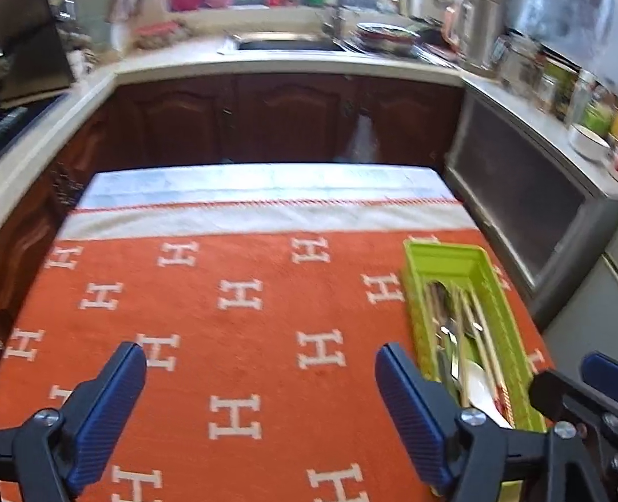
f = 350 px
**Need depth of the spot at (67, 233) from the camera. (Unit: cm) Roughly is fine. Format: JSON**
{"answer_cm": 44}

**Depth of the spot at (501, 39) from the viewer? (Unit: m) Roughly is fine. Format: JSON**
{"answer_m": 0.89}

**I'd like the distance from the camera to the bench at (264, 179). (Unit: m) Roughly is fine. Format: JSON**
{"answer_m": 0.59}

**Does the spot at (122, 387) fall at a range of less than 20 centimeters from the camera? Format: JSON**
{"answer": true}

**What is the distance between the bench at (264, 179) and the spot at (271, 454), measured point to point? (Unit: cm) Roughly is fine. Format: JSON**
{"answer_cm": 44}

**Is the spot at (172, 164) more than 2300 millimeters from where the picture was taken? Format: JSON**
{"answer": false}

